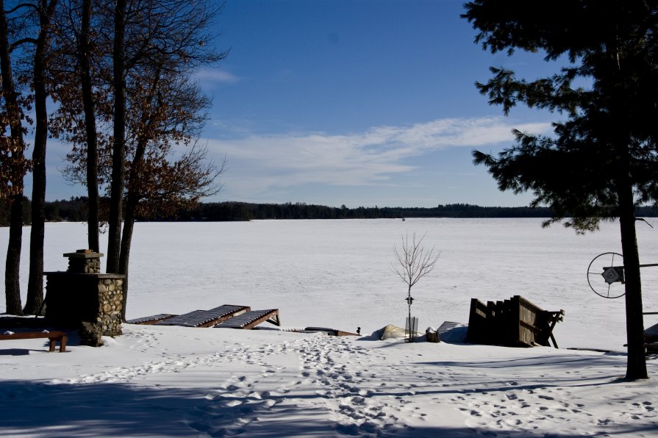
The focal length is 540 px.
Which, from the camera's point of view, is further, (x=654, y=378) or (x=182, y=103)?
(x=182, y=103)

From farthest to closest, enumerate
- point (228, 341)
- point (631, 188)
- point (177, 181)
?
1. point (177, 181)
2. point (228, 341)
3. point (631, 188)

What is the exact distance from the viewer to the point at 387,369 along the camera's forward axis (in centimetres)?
805

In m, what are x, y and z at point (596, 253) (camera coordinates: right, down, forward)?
(18.09, 2.36, 36.31)

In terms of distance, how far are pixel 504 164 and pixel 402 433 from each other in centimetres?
436

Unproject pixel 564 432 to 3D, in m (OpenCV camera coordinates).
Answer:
(2.22, 2.01, 5.05)

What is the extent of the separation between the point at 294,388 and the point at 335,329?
25.7 feet

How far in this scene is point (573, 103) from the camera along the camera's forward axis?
25.7 feet

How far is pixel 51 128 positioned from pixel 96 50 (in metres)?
2.83

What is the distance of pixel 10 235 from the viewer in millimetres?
13367

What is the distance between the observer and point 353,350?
9.89m

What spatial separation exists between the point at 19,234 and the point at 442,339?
1056 cm

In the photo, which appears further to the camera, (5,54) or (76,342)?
(5,54)

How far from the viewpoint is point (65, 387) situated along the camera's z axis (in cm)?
632

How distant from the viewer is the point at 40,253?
13.3m

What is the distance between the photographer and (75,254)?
32.9ft

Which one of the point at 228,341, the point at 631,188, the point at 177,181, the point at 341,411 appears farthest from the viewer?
the point at 177,181

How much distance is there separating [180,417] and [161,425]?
293mm

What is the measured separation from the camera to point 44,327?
32.0 ft

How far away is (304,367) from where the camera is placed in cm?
798

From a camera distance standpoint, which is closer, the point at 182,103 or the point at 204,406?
the point at 204,406

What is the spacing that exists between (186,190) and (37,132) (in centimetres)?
425

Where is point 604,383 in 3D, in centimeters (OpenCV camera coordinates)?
(360, 216, 702)
